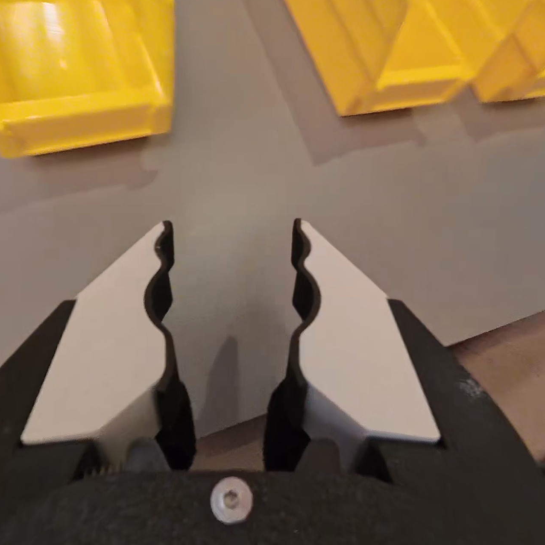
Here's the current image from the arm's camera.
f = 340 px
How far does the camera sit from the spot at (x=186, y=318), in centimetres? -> The depth is 20.6 centimetres.
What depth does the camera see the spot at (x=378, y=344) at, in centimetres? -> Somewhere near 8.4 centimetres.
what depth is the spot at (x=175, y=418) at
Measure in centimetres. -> Somewhere near 18.2 centimetres.
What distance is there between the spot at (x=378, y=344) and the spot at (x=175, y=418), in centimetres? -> It's about 13.9 centimetres.
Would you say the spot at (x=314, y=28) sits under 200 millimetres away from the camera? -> no
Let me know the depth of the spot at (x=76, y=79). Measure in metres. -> About 0.229 metres.
